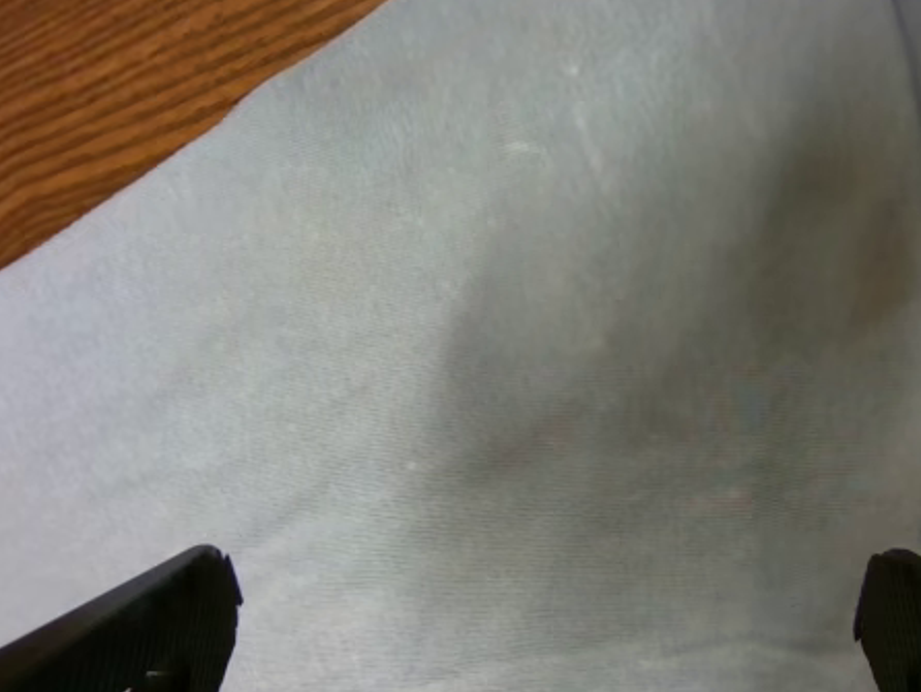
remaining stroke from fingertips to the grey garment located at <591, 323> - 6 centimeters.
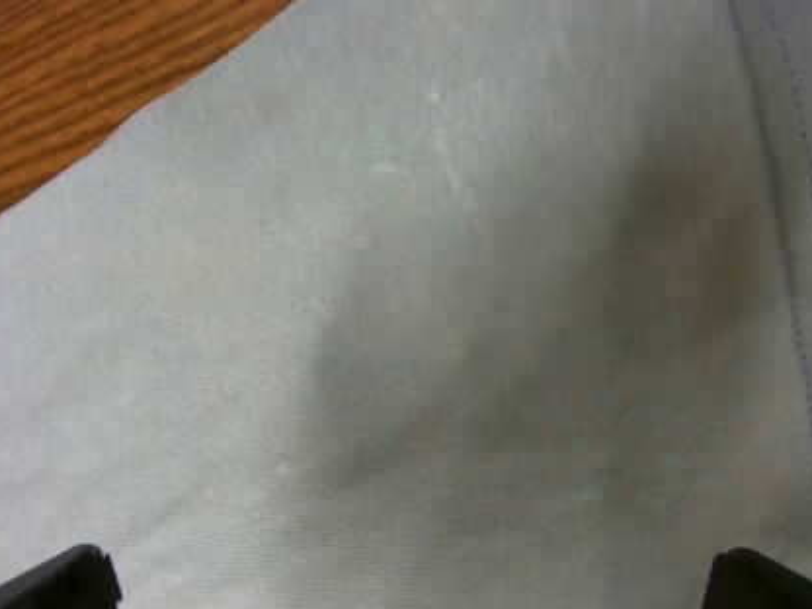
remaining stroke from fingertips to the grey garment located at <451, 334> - 6 centimeters.
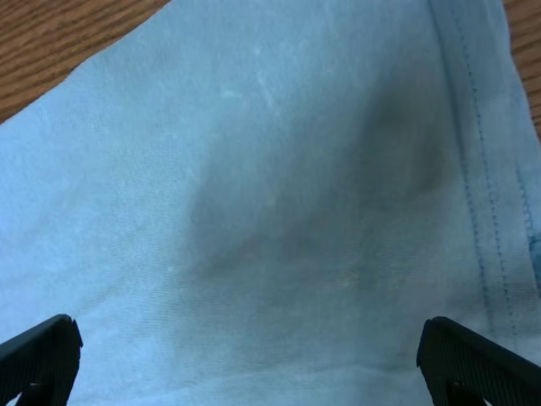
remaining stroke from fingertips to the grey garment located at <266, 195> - 6 centimeters.
